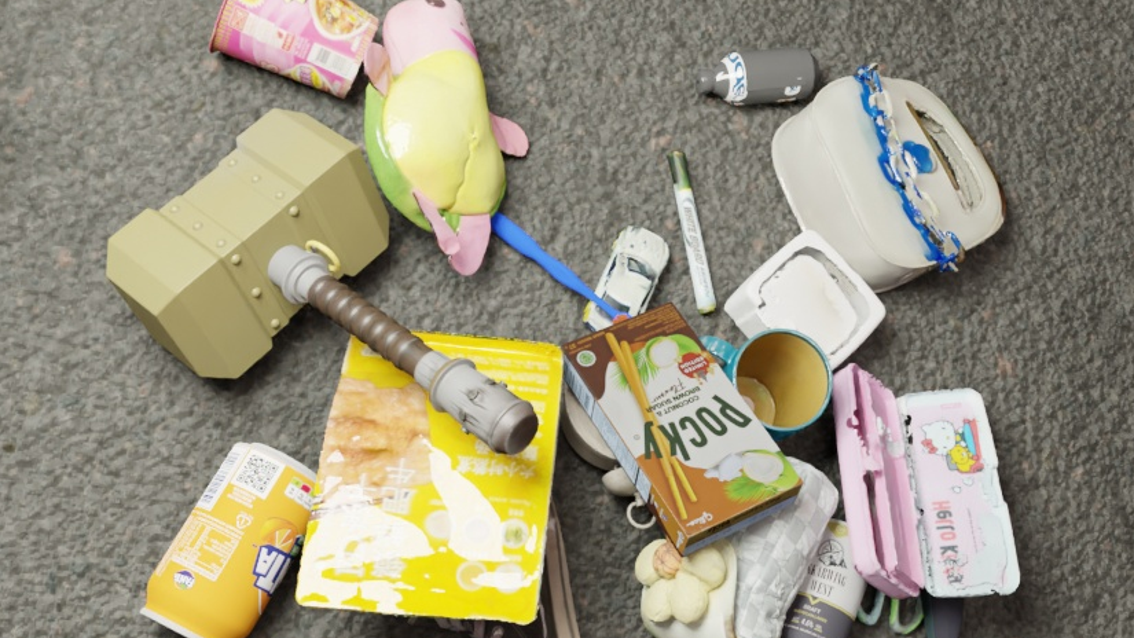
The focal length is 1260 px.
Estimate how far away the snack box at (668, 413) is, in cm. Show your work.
Edges: (609, 326), (745, 527)
Physical span across the view ~ 18.3 cm
Span in pixels = sqrt((745 - 609)**2 + (527 - 326)**2) = 243 px
Distance from the camera = focal length * physical span / span in pixels = 1260 * 18.3 / 243 = 94.9 cm
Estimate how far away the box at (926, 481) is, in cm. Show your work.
Edges: (855, 364), (889, 596)
Physical span across the view ~ 19.3 cm
Span in pixels = sqrt((889 - 855)**2 + (596 - 364)**2) = 234 px
Distance from the camera = focal length * physical span / span in pixels = 1260 * 19.3 / 234 = 103.9 cm
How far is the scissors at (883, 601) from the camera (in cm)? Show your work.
Edges: (883, 473), (867, 626)
Physical span across the view ~ 13.2 cm
Span in pixels = sqrt((883 - 867)**2 + (626 - 473)**2) = 154 px
Distance from the camera = focal length * physical span / span in pixels = 1260 * 13.2 / 154 = 108.0 cm
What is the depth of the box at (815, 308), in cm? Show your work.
Edges: (760, 265), (850, 355)
Physical span across the view ~ 10.8 cm
Span in pixels = sqrt((850 - 760)**2 + (355 - 265)**2) = 127 px
Distance from the camera = focal length * physical span / span in pixels = 1260 * 10.8 / 127 = 107.1 cm
